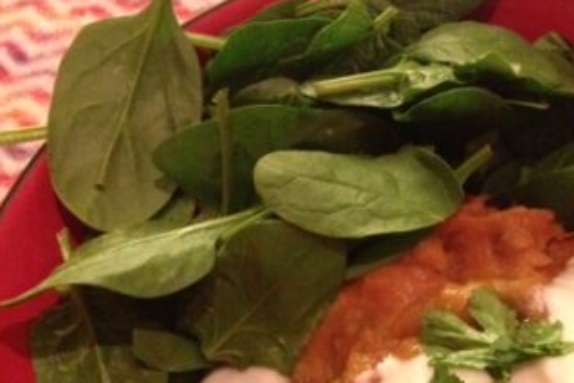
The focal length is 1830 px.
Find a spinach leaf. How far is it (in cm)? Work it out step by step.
Pixel: (147, 259)
Edges: (6, 302), (264, 217)
Size in pixels = √((264 - 6)² + (302 - 217)²) = 272 px
Real size ≈ 5.9 cm
Distance from the camera = focal length · real size / size in pixels = 1830 · 5.9 / 272 = 39.7 cm
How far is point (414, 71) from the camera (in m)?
0.415
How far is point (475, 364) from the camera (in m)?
0.381
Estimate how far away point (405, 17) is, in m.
0.439
